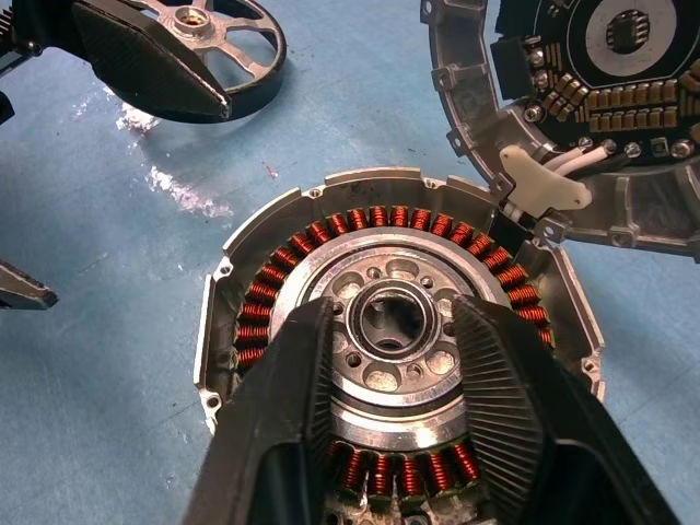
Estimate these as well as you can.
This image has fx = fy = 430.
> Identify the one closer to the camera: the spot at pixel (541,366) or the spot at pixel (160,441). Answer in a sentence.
Comparing the spot at pixel (541,366) and the spot at pixel (160,441), the smaller distance from the camera belongs to the spot at pixel (541,366).
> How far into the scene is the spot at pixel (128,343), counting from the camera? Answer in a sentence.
The spot at pixel (128,343) lies at roughly 5.6 inches from the camera.
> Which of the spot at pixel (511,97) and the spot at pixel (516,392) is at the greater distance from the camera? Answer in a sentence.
Of the spot at pixel (511,97) and the spot at pixel (516,392), the one with the larger depth is the spot at pixel (511,97).
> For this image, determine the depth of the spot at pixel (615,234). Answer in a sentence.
Looking through the camera, the spot at pixel (615,234) is about 4.0 inches away.
